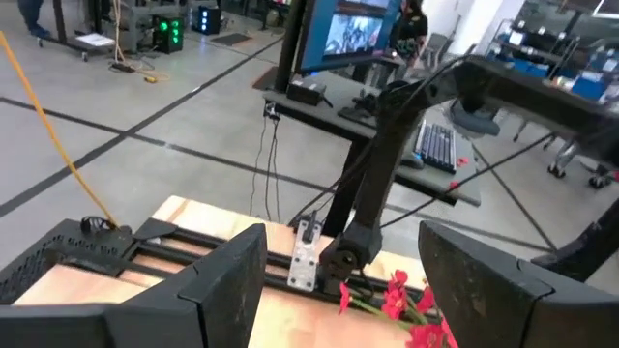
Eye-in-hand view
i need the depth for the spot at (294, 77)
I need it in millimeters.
1086 mm
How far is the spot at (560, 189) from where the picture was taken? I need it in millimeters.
3709 mm
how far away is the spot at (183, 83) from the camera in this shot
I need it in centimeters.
360.0 cm
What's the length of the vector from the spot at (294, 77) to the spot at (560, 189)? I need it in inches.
159.2 in
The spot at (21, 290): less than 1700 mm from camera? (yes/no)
Yes
